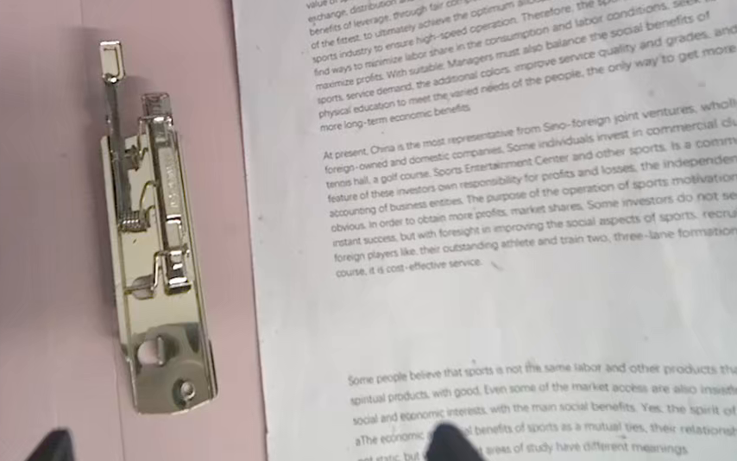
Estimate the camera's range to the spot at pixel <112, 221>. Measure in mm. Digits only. 205
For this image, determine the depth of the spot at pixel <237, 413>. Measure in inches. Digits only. 8.6
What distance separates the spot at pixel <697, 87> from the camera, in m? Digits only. 0.217
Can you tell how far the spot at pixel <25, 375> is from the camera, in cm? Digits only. 19.1
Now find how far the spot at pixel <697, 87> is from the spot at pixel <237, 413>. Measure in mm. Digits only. 191
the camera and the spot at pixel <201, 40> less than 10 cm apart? Nope.
